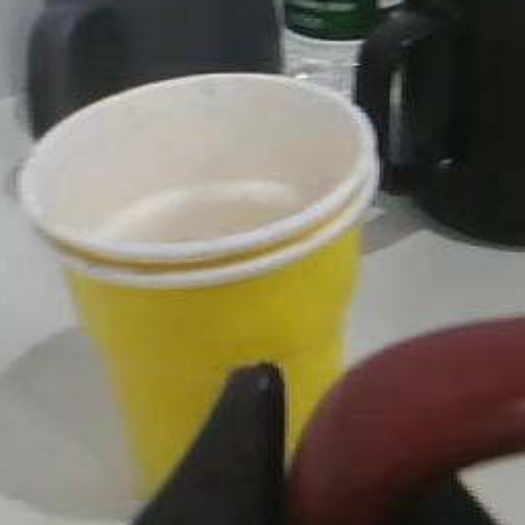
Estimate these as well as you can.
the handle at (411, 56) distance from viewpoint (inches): 11.8
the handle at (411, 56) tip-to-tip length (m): 0.051
